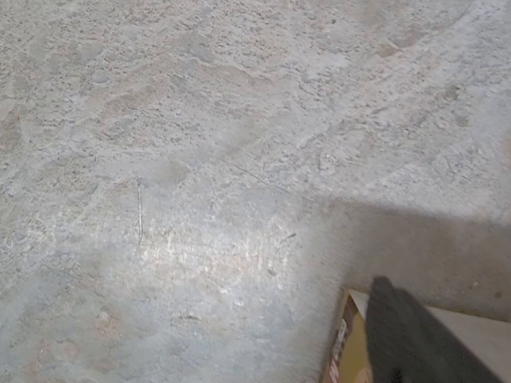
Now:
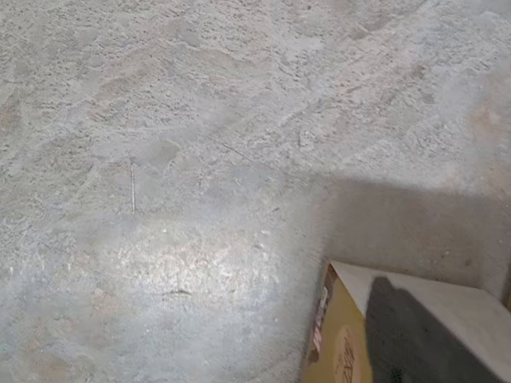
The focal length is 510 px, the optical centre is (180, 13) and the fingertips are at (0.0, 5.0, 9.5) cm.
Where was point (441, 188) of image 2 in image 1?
[472, 216]
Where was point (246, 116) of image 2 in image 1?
[262, 137]
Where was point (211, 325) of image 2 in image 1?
[221, 352]
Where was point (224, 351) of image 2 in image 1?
[235, 378]
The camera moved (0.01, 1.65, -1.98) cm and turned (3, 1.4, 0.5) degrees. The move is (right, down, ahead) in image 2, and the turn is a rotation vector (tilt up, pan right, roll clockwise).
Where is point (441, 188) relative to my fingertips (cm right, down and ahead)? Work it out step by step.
In image 1: (472, 216)
Lens distortion: small
Without the rotation = (472, 216) rotated by (-3, -1.4, -0.5) degrees = (464, 242)
Disparity in y = 242 - 188 = 54 px
Pixels from centre = 242 - 13 = 229 px
Depth = (focal length × move down - pixels from centre × move ahead) / disparity = (510 × 1.65 - 229 × (-1.98)) / 54 = (841.5 - (-453.42)) / 54 = 1294.92 / 54 = 24.0 cm
Right of the camera ≈ 12.3 cm
Down from the camera ≈ 7.7 cm
From the fingertips = (right, down, depth) - fingertips = (12.3, 7.7, 24.0) - (0.0, 5.0, 9.5) = (12.3, 2.7, 14.5) cm
Would the fingertips close on that exact spot? no
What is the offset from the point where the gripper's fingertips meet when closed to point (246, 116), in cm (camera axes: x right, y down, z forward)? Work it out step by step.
In image 1: (262, 137)
Lens distortion: small
Without the rotation = (262, 137) rotated by (-3, -1.4, -0.5) degrees = (252, 164)
Disparity in y = 164 - 116 = 48 px
Pixels from centre = 164 - 13 = 151 px
Depth = (focal length × move down - pixels from centre × move ahead) / disparity = (510 × 1.65 - 151 × (-1.98)) / 48 = (841.5 - (-298.98)) / 48 = 1140.48 / 48 = 23.8 cm
Right of the camera ≈ 3.1 cm
Down from the camera ≈ 4.5 cm
From the fingertips = (right, down, depth) - fingertips = (3.1, 4.5, 23.8) - (0.0, 5.0, 9.5) = (3.1, -0.5, 14.3) cm
Would the fingertips close on that exact spot? no
